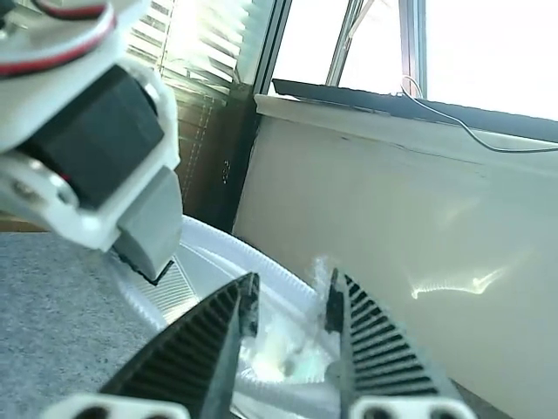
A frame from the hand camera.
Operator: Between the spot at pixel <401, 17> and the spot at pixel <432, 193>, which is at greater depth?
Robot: the spot at pixel <401, 17>
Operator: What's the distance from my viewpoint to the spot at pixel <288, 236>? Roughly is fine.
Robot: approx. 65 cm
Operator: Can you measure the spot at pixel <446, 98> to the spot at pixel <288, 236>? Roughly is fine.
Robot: approx. 55 cm
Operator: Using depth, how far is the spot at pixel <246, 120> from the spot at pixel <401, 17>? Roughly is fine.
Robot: approx. 47 cm
